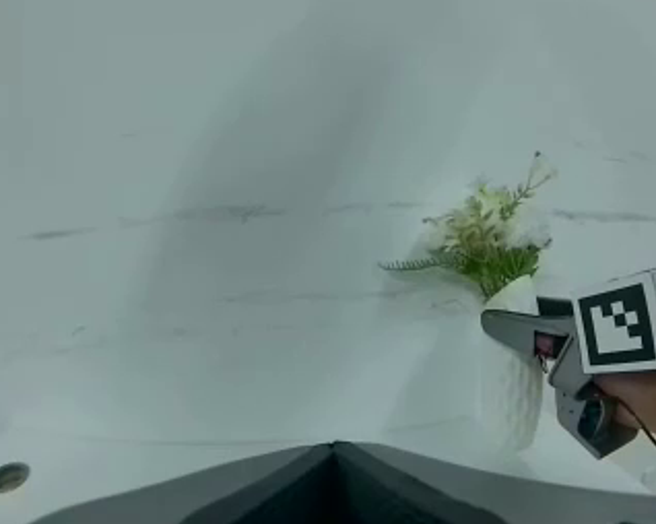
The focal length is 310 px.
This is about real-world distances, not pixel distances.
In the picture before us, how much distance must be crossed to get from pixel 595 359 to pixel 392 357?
25.9 cm

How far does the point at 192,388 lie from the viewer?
381mm

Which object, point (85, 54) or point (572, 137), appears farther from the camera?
point (572, 137)

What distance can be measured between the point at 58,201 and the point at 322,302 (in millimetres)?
400

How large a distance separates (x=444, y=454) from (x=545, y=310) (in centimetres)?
26.7

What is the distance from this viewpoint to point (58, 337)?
36.7 centimetres

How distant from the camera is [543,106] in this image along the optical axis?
403mm

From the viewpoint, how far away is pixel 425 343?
1.314 ft

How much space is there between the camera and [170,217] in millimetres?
374

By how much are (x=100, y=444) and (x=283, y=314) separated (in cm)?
36.4

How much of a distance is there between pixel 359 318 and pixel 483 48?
0.443 m

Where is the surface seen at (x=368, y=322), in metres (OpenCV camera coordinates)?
(0.052, 0.079, 0.394)

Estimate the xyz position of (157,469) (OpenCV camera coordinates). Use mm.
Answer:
(-260, 308, 379)

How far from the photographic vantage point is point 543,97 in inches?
15.83

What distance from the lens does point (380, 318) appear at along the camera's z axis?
395mm

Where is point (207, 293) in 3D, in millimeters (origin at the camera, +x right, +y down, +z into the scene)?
(-153, 39, 379)

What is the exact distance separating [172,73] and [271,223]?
0.253 meters

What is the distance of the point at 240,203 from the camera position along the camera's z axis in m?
0.380

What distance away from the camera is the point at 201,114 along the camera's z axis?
373 mm
